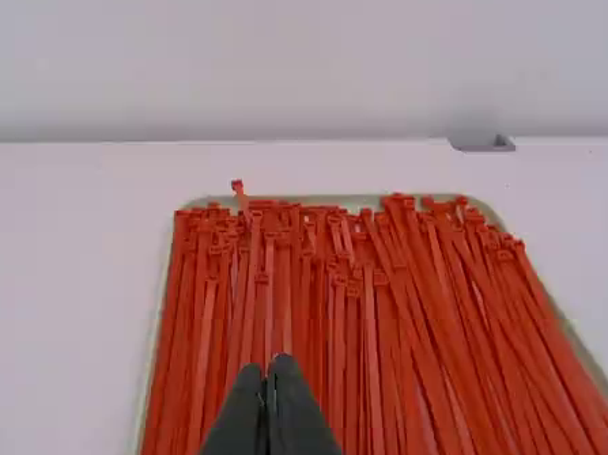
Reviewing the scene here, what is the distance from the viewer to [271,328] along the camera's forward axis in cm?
33.4

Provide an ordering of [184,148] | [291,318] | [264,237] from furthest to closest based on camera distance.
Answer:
[184,148], [264,237], [291,318]

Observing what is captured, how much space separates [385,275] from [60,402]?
221 millimetres

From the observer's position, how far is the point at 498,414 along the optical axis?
297mm

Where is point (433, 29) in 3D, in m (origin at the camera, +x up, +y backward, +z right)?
(0.202, -0.536, 0.131)

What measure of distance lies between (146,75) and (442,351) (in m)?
0.392

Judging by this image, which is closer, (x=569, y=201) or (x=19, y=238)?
(x=19, y=238)

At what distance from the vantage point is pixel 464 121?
60.0cm

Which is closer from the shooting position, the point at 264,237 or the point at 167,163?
the point at 264,237

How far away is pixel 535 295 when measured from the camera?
0.374 metres

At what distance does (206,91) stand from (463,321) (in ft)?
1.139

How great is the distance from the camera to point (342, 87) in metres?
0.561

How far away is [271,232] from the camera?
403 mm

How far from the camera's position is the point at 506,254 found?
40.0 cm

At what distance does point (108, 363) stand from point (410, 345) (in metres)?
0.181

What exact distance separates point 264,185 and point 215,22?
0.172m

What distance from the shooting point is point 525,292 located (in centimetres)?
37.6

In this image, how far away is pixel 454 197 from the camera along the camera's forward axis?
1.546 ft

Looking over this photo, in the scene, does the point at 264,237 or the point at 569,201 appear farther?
the point at 569,201

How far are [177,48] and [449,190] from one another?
299mm

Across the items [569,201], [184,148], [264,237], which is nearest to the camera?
[264,237]

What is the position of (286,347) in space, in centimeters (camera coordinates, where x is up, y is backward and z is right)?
(-7.1, -32.2, -1.1)

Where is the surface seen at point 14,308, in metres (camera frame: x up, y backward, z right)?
(-0.054, -0.342, -0.193)
